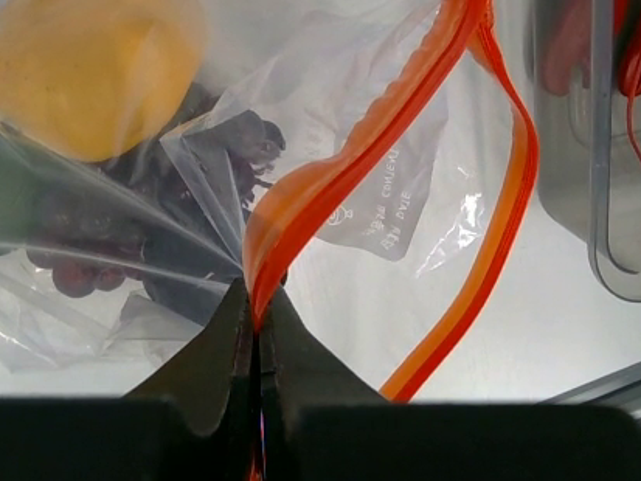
> How far off is the yellow-orange fruit near (89, 53) from pixel (523, 93)? Measure in centimeters. Answer in JSON.
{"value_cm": 26.4}
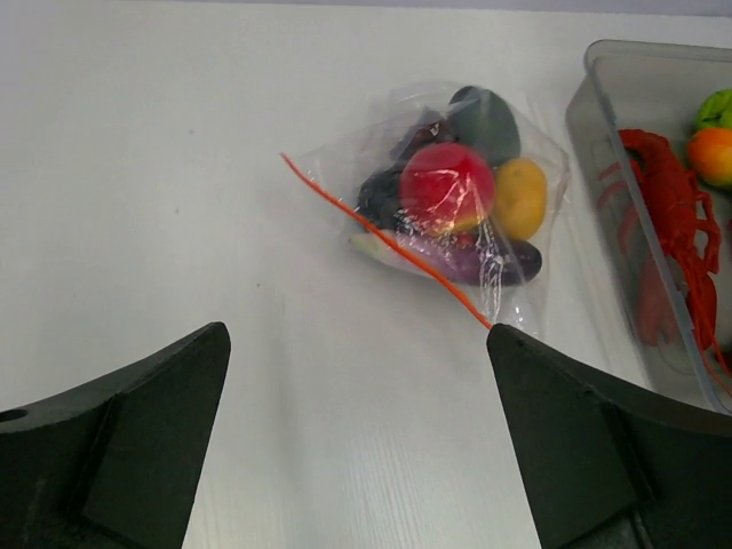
> How far off is the red fruit near (446, 187) from the yellow fruit near (519, 197)? Measure in centimeters. Answer in JSON.
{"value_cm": 9.1}
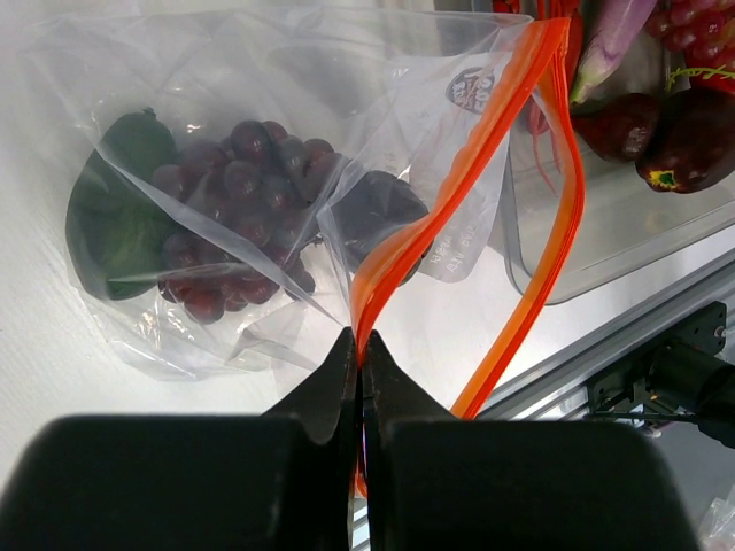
> How far off is the zipper near (385, 276) from pixel (376, 121)? Measure in centimeters. Answer in JSON.
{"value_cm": 20.3}
